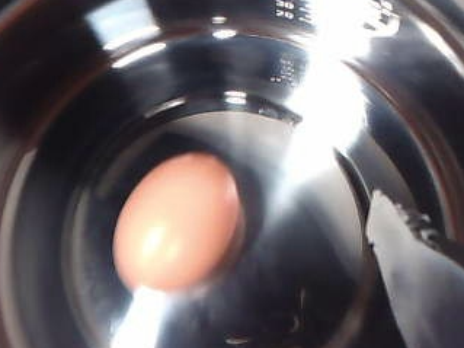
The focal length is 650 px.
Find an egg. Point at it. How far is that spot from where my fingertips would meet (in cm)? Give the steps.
Where the fingertips would meet: pixel (153, 223), depth ≈ 13.4 cm
Egg: pixel (179, 222), depth ≈ 24.5 cm
Ahead = object depth − fingertip depth = 24.5 − 13.4 = 11.1 cm
Right of the fingertips ≈ 1.0 cm
Down from the fingertips ≈ 2.1 cm
Total distance = √(ahead² + right² + down²) = √(11.1² + 1.0² + 2.1²) = 11.3 cm
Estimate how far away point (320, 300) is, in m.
0.274
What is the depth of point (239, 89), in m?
0.307
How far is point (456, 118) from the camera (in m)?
0.224
